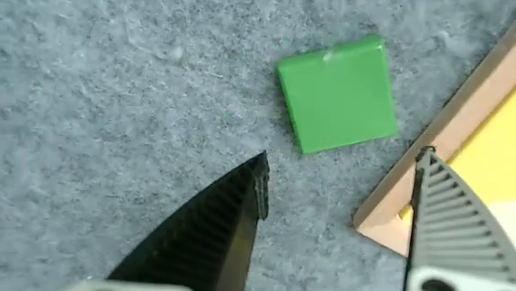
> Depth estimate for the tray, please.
14.3 centimeters
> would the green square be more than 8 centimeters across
No
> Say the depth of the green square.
14.0 centimeters
